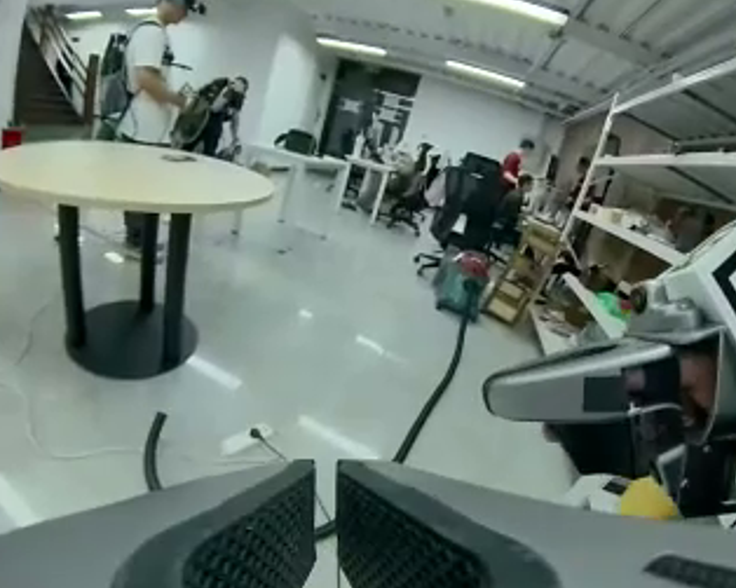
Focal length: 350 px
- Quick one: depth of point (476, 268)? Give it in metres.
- about 2.619m
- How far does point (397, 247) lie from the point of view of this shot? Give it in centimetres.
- about 398.3cm
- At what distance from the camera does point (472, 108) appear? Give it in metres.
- about 6.003m
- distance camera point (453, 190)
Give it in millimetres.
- about 3048mm
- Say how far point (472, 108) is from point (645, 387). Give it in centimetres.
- about 701.0cm
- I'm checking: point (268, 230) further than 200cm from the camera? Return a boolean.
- true
